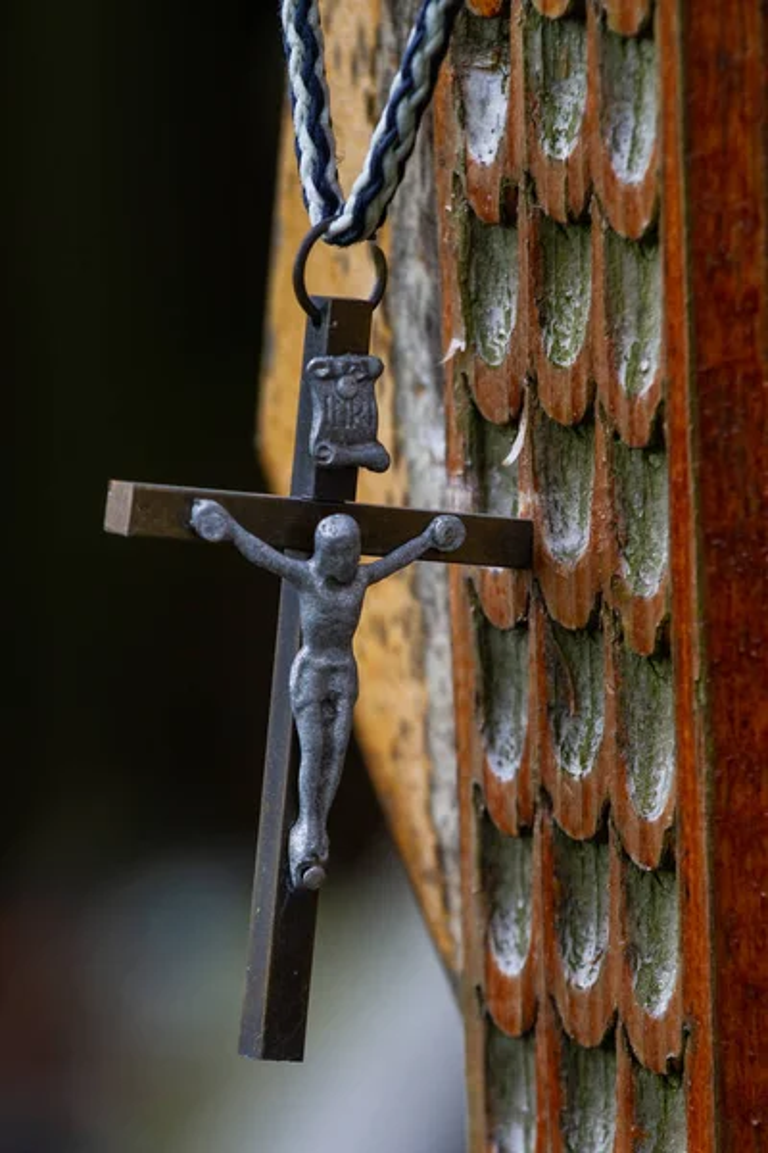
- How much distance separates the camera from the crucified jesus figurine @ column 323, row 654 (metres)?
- Approximately 0.323 metres.
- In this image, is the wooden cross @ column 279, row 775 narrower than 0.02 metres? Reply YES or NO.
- NO.
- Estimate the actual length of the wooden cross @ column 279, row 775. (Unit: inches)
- Approximately 3.1 inches.
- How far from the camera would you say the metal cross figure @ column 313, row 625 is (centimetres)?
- Approximately 32.3 centimetres.
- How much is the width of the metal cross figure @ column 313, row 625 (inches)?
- Approximately 1.7 inches.
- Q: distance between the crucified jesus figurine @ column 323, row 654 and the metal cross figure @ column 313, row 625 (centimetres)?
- Approximately 0.3 centimetres.
